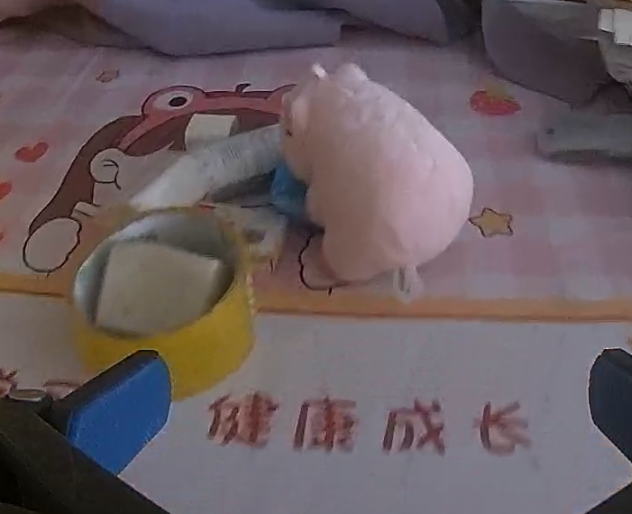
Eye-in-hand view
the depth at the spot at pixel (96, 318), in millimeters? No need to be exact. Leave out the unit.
280
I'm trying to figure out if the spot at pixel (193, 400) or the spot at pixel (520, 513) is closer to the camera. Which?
spot at pixel (520, 513)
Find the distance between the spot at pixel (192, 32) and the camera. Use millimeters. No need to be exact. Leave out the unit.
509
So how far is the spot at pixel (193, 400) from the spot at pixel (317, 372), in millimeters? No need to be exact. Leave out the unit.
57
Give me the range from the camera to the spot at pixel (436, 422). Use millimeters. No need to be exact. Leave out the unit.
279
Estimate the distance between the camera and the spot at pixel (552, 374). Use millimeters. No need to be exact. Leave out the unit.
294
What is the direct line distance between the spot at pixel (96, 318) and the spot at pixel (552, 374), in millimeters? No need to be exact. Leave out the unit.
204
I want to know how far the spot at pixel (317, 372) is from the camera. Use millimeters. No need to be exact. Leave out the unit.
301
